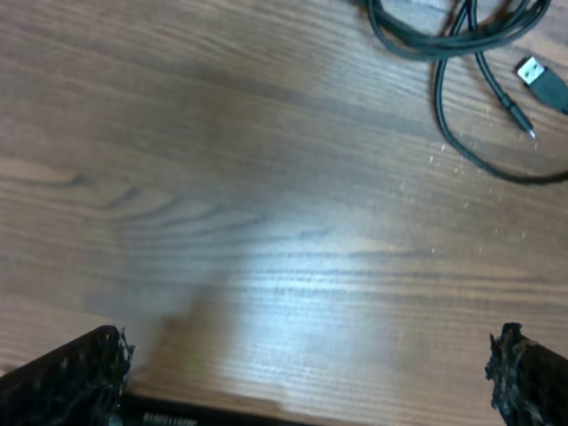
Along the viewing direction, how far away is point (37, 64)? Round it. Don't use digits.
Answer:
Twenty-five centimetres
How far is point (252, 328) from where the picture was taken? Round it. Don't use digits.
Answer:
Thirty-three centimetres
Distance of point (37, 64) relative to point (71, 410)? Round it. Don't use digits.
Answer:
Twenty-four centimetres
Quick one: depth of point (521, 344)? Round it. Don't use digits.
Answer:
Eight centimetres
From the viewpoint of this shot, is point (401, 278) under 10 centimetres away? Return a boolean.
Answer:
False
